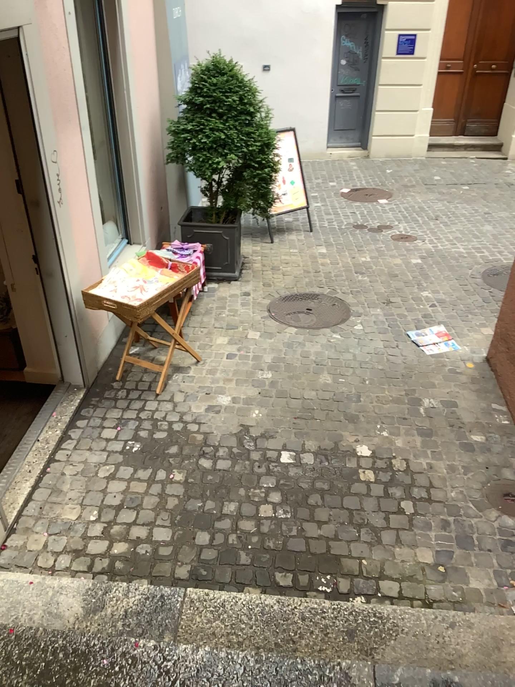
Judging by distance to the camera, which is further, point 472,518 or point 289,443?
point 289,443

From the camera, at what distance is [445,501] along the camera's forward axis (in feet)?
10.1

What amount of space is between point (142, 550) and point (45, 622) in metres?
0.59

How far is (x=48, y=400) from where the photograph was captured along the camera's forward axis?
3.76m

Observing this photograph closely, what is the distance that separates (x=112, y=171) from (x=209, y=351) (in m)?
1.77

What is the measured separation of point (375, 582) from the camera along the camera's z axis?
8.69ft

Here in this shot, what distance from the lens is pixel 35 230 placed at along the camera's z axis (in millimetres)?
3336

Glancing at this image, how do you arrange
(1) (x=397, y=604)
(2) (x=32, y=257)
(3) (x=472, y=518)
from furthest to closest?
1. (2) (x=32, y=257)
2. (3) (x=472, y=518)
3. (1) (x=397, y=604)

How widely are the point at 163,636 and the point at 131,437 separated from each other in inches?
57.3

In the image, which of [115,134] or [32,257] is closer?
[32,257]

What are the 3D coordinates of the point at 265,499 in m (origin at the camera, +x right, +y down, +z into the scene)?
(0.05, 0.89, 3.11)

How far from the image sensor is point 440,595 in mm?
2570

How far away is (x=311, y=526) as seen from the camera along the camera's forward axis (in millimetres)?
2957

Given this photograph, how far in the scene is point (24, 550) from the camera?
2773 mm

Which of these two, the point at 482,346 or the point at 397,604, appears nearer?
the point at 397,604

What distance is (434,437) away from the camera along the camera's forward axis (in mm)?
3529

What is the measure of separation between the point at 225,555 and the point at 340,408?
1.36m

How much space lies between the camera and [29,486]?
10.3ft

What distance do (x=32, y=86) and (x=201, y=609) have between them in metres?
2.72

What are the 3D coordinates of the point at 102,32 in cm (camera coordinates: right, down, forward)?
(-115, -227, 427)

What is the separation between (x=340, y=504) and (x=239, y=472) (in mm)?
603

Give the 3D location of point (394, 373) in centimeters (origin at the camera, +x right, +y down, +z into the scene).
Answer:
(99, 27, 412)

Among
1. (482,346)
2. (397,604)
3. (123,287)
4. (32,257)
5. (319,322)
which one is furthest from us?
(319,322)
